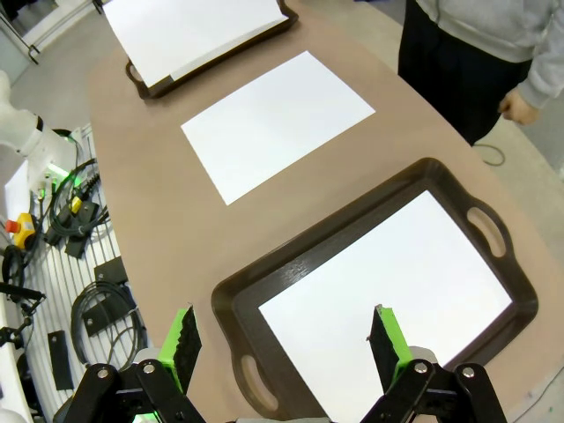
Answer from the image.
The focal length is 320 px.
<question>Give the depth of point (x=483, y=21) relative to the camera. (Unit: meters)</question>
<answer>0.426 m</answer>
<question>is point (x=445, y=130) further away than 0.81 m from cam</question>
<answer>No</answer>
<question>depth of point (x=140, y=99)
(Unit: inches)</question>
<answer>25.2 in</answer>
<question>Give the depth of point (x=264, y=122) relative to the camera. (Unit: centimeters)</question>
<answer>54.3 cm</answer>
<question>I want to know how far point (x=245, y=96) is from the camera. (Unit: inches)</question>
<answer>22.7 in</answer>
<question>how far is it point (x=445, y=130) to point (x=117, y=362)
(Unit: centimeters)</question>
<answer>79.0 cm</answer>
